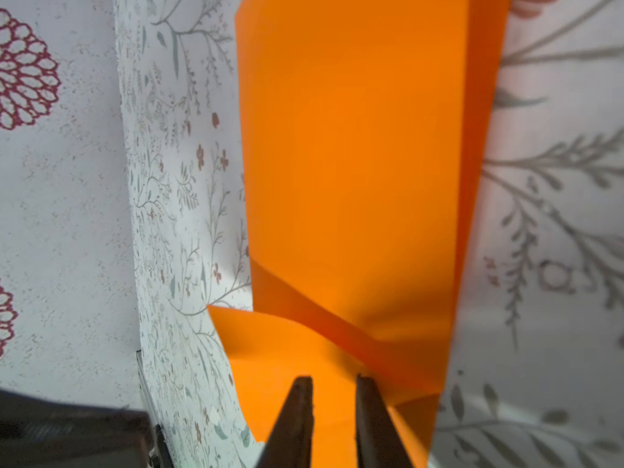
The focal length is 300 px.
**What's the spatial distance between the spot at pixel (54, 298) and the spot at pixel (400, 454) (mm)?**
706 millimeters

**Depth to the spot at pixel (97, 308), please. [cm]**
62.4 centimeters

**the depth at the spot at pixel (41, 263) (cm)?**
56.3 centimeters

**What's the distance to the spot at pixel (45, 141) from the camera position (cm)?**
53.3 centimeters

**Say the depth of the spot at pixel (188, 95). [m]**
0.235 meters

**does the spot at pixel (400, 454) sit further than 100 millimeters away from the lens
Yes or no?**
no

